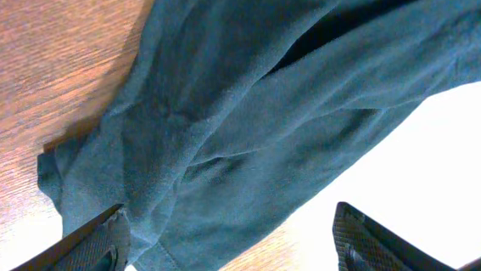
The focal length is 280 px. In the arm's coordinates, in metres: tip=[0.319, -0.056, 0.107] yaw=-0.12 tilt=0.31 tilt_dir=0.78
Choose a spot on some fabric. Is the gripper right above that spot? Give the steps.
Fabric: pixel (258, 94)
Going straight down, the gripper lands at: (206, 146)
Gap right in the picture ≈ 0.039 m
Gap up in the picture ≈ 0.030 m
Picture right, in the arm's axes = (cos(yaw), sin(yaw)) = (cos(-0.12), sin(-0.12)) = (0.993, -0.120)
Picture up, in the arm's axes = (-sin(yaw), cos(yaw)) = (0.120, 0.993)
Move = gap right × picture right + gap up × picture up = 0.039 × (0.993, -0.120) + 0.030 × (0.120, 0.993) = (0.042, 0.025) m
Goal = tip + move = (0.319, -0.056) + (0.042, 0.025) = (0.361, -0.031) m
Distance to move = √(0.042² + 0.025²) = 0.049 m
Lined up (within 0.02 m)? 0.049 ≥ 0.02, so no
